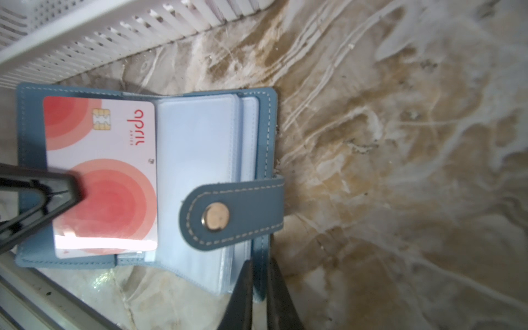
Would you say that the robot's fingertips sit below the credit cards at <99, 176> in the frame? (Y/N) Y
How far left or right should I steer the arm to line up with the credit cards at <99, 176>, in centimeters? 8.9 centimeters to the left
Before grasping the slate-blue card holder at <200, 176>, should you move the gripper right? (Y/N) N
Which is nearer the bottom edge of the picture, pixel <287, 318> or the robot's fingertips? Pixel <287, 318>
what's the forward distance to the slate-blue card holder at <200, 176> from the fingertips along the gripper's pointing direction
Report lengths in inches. Approx. 0.8 inches
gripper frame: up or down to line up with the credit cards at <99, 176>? Up
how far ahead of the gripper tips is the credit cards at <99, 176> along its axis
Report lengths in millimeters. Approx. 29 millimeters
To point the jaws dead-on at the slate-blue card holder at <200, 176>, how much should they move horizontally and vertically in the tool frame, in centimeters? 3.0 centimeters to the left, 3.9 centimeters up
